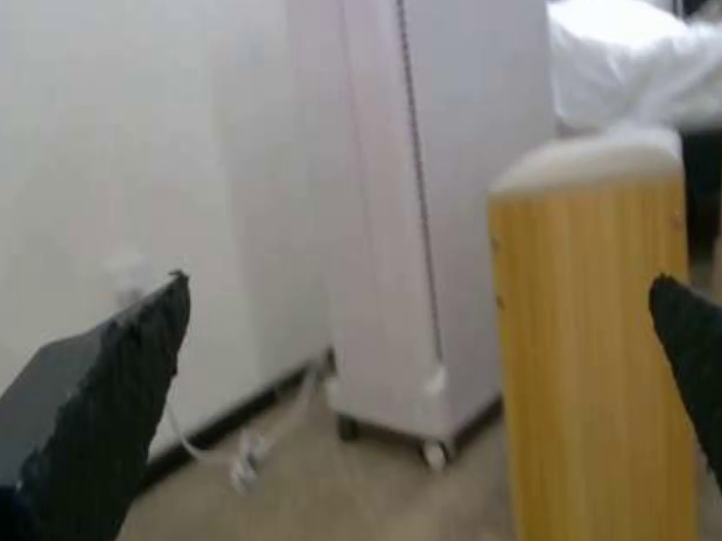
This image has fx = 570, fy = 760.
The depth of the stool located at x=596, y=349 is 71.7 cm.
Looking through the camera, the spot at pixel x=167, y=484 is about 124.5 cm away.
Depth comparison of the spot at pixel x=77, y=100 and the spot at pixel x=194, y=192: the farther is the spot at pixel x=194, y=192.
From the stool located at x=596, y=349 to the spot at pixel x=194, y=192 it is 96.3 cm.
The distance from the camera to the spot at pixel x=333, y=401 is 123.6 cm.
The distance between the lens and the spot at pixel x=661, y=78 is 180.0 cm.
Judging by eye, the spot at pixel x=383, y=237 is 104.4 cm from the camera.
